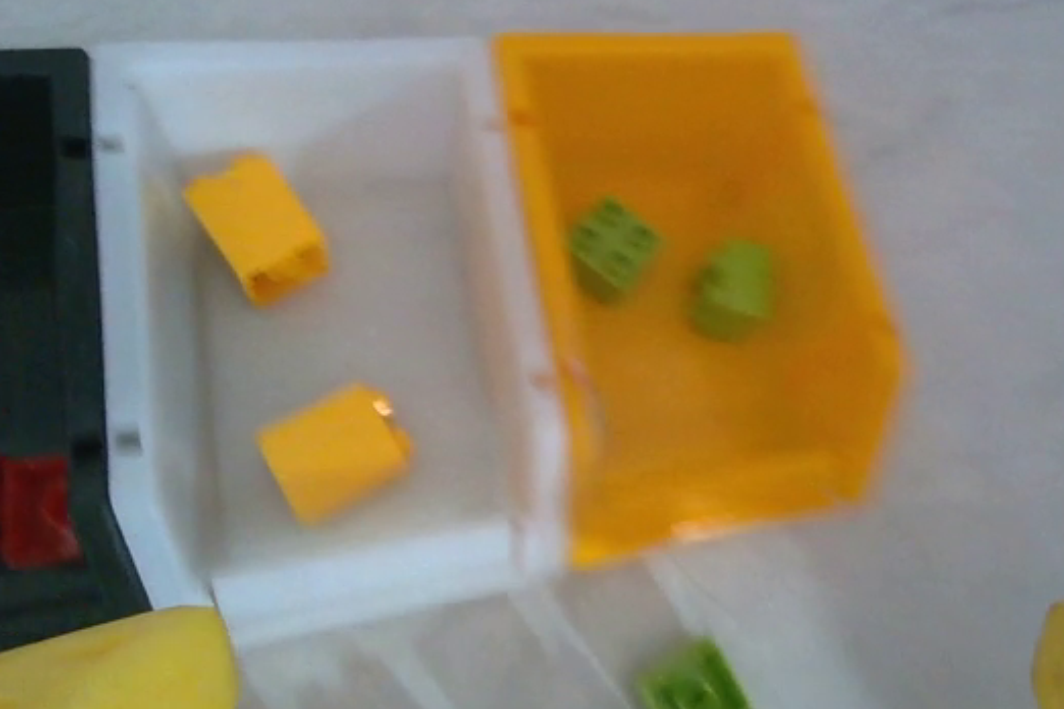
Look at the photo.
Camera-to-orange bin at x=853, y=363 range? I need it in cm. Answer: 29.0 centimetres
how far away is the red brick at x=27, y=510 from the camera in this shot
I need it in cm. Answer: 24.2 centimetres
Say the depth of the black bin at x=37, y=121. I need it in cm. Answer: 24.7 centimetres
What's the camera depth reading for the white bin at x=353, y=557? I need it in cm. Answer: 24.3 centimetres
